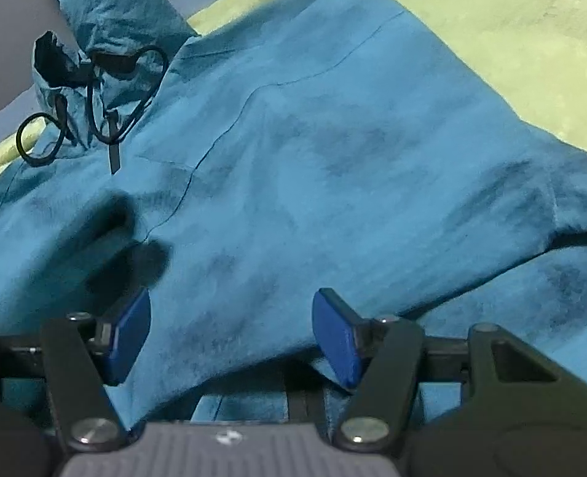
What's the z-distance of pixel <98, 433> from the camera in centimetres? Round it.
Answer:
Roughly 6 cm.
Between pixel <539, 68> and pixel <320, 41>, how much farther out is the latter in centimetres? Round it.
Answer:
13 cm farther.
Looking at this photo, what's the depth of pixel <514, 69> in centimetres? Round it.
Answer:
Estimated at 25 cm.
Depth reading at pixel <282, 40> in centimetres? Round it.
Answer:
Looks like 40 cm.
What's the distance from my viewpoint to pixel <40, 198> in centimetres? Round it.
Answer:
Looks like 45 cm.
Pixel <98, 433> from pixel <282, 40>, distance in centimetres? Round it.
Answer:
Roughly 41 cm in a straight line.
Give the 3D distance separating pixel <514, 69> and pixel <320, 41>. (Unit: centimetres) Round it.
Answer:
The distance is about 18 cm.
